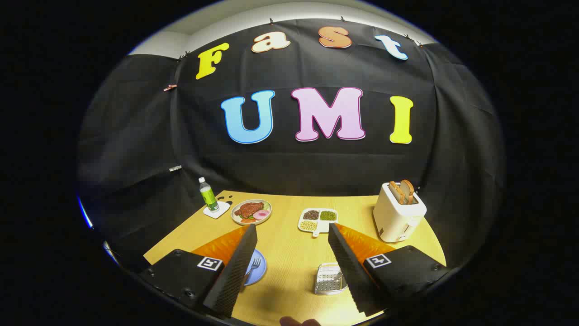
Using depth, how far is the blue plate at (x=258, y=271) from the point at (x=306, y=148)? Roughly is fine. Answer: 66 centimeters
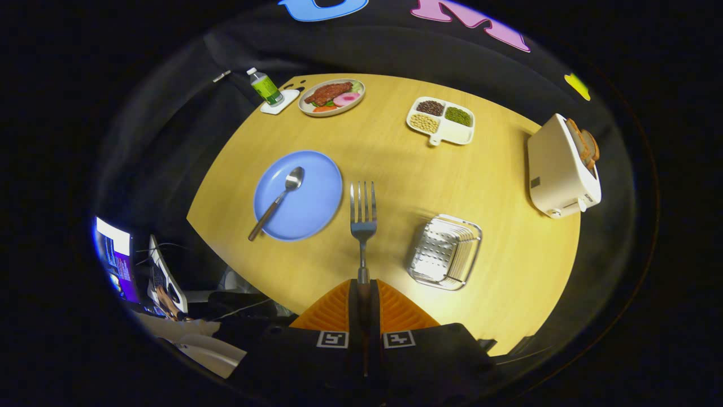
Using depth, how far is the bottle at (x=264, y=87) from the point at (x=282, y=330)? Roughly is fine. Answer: 69 centimeters
